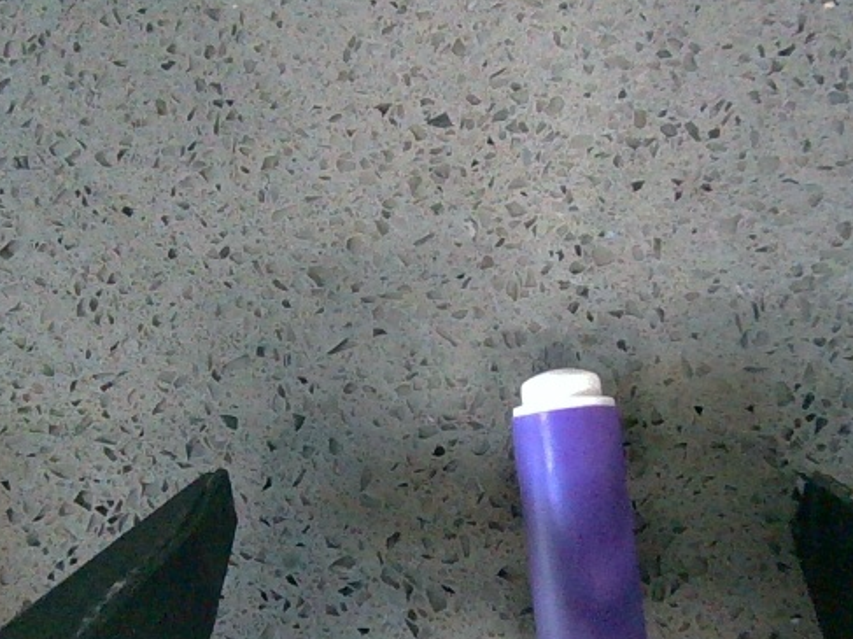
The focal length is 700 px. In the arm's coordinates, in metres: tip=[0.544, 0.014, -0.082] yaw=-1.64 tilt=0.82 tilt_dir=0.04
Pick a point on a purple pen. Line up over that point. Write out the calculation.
Purple pen: pixel (584, 590)
Spot straight below the gripper: (504, 501)
Gap right in the picture ~ 0.011 m
Gap up in the picture ~ -0.012 m
Picture right, in the arm's axes = (cos(yaw), sin(yaw)) = (cos(-1.64), sin(-1.64)) = (-0.069, -0.998)
Picture up, in the arm's axes = (-sin(yaw), cos(yaw)) = (0.998, -0.069)
Move = gap right * picture right + gap up * picture up = 0.011 * (-0.069, -0.998) + (-0.012) * (0.998, -0.069) = (-0.013, -0.010) m
Goal = tip + move = (0.544, 0.014) + (-0.013, -0.010) = (0.531, 0.004) m
Distance to move = sqrt((-0.013)**2 + (-0.010)**2) = 0.016 m
Lined up already (within 0.02 m)? 0.016 < 0.02, so yes
